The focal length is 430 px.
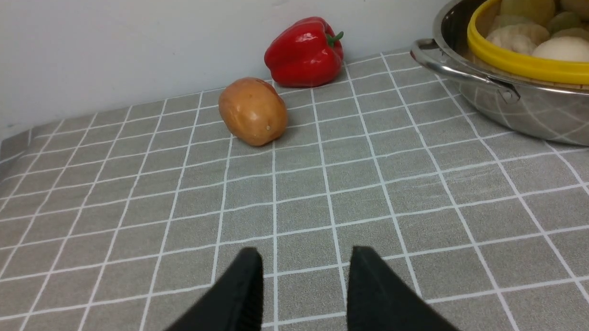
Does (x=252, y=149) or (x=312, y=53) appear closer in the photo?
(x=252, y=149)

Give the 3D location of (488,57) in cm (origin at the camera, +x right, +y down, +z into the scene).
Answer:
(15.9, -8.9, 35.6)

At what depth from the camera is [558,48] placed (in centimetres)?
33.1

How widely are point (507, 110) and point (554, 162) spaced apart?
2.12 inches

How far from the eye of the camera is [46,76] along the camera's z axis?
0.522 m

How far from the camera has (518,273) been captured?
0.267 meters

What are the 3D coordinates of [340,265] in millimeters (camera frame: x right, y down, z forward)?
(31, 69, 295)

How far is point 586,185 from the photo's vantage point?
1.020ft

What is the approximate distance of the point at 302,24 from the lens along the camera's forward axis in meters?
0.474

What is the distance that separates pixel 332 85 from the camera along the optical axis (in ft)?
1.623

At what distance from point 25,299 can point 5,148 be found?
27.8 cm

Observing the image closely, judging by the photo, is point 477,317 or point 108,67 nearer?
point 477,317

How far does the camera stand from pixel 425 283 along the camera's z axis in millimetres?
273

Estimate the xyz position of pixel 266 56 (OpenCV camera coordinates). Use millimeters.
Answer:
(-33, -126, 499)

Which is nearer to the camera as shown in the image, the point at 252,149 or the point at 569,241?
the point at 569,241

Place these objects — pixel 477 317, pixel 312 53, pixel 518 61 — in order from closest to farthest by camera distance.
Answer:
pixel 477 317, pixel 518 61, pixel 312 53

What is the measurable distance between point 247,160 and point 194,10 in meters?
0.198

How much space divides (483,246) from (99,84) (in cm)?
46.7

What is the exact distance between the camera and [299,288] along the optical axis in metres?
0.286

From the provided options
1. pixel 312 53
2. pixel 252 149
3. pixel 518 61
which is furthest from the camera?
pixel 312 53

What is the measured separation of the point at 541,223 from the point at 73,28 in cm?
49.9

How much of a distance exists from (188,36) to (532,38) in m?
0.358

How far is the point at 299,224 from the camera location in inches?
13.09
